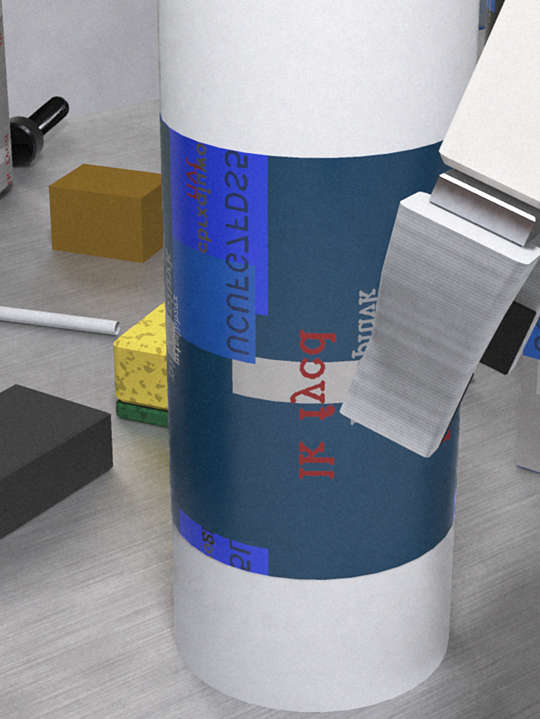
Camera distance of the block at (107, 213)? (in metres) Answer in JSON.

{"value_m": 0.743}

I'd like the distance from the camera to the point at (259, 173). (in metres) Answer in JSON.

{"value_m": 0.400}

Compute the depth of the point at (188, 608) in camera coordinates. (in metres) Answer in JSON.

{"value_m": 0.468}

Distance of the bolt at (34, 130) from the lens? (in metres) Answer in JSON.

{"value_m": 0.855}

